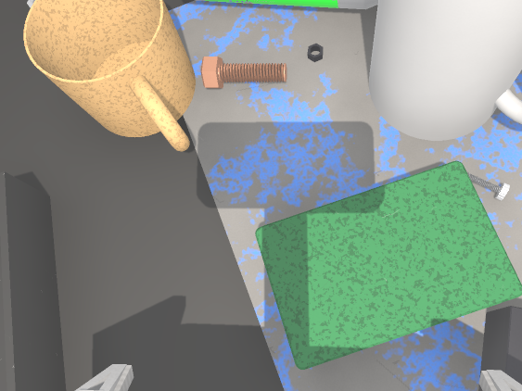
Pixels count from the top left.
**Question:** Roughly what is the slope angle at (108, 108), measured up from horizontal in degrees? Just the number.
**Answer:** 88

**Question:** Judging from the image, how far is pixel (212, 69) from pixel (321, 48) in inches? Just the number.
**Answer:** 3

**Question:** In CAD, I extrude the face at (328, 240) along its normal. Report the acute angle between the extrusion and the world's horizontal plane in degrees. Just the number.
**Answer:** 90

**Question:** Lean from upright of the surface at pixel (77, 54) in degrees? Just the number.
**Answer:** 2

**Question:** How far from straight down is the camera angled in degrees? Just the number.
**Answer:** 22

